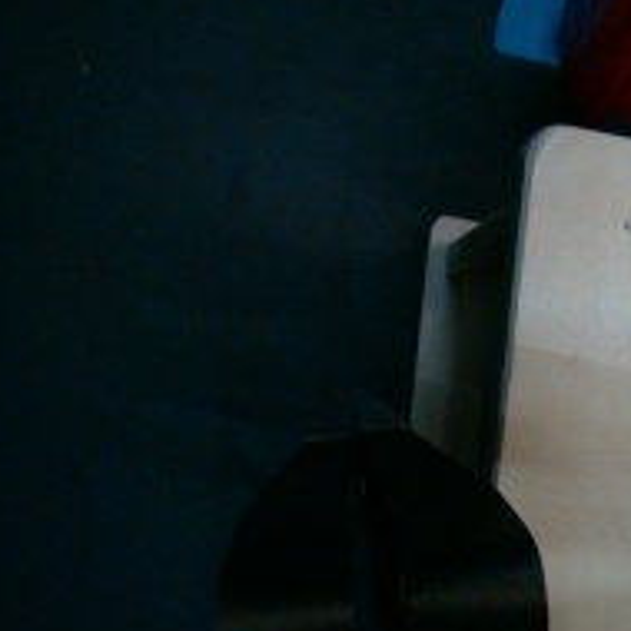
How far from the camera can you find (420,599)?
74mm

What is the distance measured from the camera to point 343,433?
0.395ft

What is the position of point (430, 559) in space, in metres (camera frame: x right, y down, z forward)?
(0.016, 0.026, 0.072)

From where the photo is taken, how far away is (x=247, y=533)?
0.082 m

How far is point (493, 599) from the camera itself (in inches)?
2.71

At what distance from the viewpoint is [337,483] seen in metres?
0.095

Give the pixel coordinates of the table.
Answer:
(180, 244)

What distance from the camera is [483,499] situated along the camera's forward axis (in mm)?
84

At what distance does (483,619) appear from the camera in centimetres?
6.9

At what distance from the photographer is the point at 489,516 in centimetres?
7.9

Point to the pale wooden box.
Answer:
[626, 343]

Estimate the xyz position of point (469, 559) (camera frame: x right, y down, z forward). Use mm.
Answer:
(22, 26, 71)
